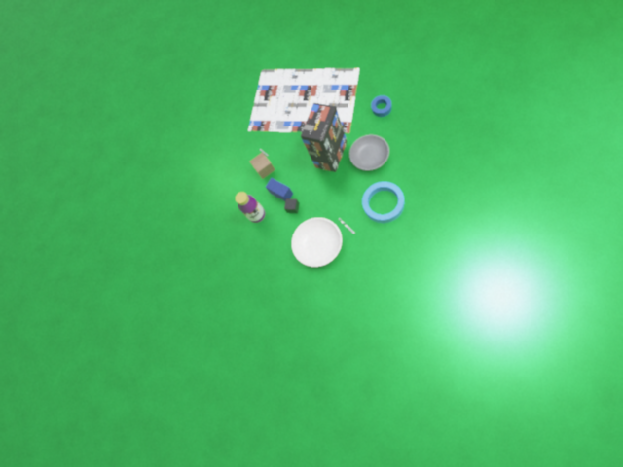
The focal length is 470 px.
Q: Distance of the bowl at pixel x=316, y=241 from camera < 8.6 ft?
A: Yes
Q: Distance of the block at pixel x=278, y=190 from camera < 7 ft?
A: Yes
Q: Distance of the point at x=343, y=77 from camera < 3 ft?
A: No
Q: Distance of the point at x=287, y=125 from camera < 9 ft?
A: Yes
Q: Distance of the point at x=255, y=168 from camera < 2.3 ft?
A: No
